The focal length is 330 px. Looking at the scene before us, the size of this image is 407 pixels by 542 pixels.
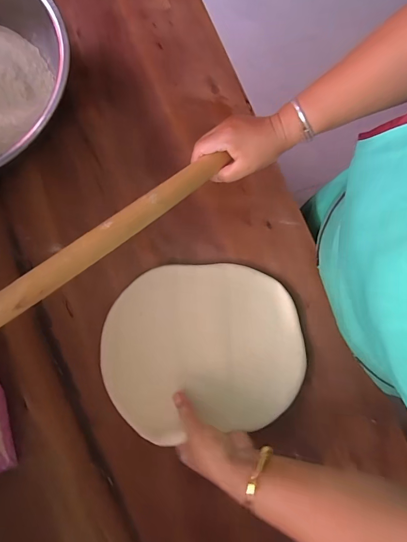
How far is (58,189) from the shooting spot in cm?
49.5

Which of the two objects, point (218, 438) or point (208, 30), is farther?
point (208, 30)

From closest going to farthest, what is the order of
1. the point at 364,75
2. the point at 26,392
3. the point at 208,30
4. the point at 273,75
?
the point at 364,75
the point at 26,392
the point at 208,30
the point at 273,75

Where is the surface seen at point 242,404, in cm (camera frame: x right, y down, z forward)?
(4.5, 17.5, 47.6)

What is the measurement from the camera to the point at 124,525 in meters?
0.489

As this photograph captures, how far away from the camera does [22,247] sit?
0.498 meters

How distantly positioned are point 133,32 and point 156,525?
775 millimetres

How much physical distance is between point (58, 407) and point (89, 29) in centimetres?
63.1

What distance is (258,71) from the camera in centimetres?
150.8

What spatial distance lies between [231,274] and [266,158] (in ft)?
0.563

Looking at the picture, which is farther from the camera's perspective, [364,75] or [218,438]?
[218,438]

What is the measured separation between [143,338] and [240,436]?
0.563 ft

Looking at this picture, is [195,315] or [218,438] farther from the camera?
[195,315]

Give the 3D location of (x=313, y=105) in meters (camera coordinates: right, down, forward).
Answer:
(0.122, -0.194, 0.386)

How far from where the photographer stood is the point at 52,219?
49.8 centimetres

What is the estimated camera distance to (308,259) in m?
0.531

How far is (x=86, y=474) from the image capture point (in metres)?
0.491

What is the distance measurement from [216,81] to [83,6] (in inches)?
11.08

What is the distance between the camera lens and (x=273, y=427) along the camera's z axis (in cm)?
47.6

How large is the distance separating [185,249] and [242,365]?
0.602 feet

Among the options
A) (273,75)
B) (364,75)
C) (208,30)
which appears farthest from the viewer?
(273,75)

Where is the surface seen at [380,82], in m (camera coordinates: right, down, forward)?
(0.178, -0.198, 0.353)

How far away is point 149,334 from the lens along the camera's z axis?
48.1 centimetres
